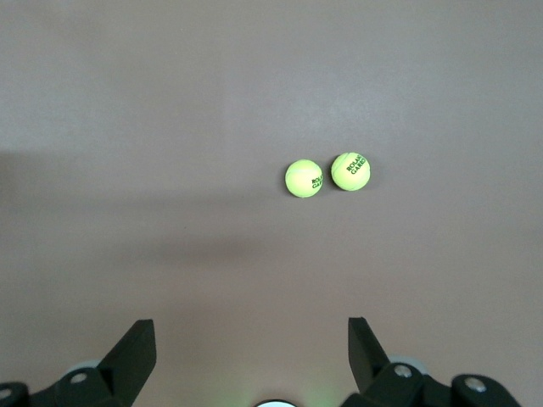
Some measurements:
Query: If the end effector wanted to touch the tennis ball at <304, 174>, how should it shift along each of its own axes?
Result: 6.8 cm right; 6.5 cm up; 41.7 cm forward
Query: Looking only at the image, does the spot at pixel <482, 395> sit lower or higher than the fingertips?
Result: Lower
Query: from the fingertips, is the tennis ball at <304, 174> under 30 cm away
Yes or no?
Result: No
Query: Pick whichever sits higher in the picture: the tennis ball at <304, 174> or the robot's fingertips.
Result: The tennis ball at <304, 174>
